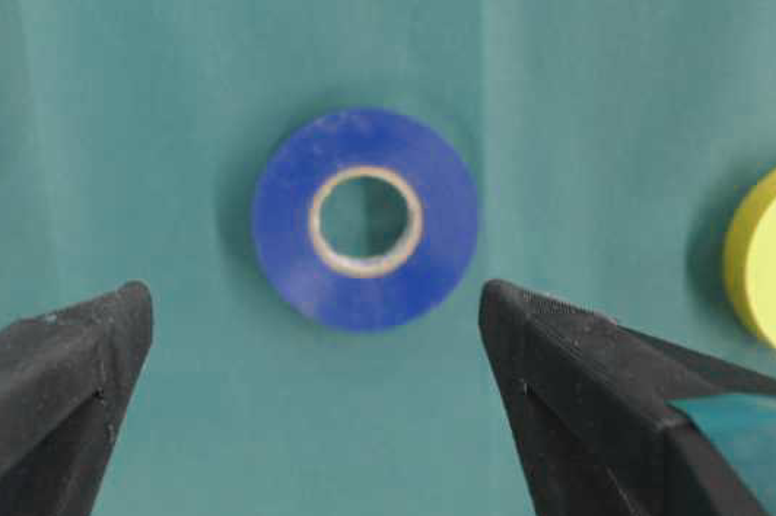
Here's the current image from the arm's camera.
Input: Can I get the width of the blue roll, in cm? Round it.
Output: 7
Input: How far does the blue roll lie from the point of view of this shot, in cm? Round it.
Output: 31
